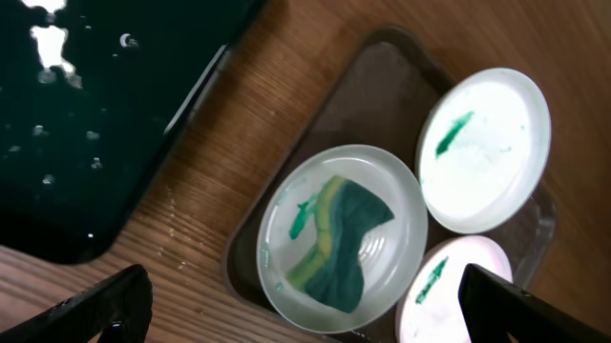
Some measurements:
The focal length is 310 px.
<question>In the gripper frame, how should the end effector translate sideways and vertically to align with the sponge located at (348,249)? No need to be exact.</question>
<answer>43 millimetres right, 131 millimetres down</answer>
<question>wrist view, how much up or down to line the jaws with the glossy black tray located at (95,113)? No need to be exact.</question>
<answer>13 millimetres up</answer>
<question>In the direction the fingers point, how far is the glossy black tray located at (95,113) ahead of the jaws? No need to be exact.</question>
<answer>145 millimetres</answer>
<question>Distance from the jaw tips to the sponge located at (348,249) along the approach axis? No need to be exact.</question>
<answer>171 millimetres</answer>
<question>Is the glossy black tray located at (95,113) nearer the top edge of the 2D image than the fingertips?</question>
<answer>yes</answer>
